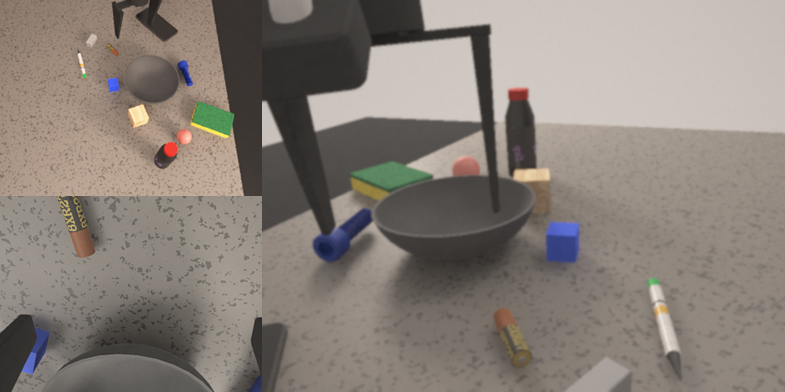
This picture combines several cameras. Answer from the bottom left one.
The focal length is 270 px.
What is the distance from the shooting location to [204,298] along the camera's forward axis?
22.9 cm

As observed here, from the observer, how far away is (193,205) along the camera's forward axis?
18.8 cm

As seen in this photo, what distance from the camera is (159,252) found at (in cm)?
21.2

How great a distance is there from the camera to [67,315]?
0.261 metres

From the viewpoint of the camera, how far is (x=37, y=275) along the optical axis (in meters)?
0.241

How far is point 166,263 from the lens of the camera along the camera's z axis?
8.53 inches

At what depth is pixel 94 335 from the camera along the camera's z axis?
0.882ft

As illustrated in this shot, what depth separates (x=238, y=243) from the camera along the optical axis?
0.198 meters

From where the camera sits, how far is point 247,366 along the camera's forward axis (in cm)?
26.3
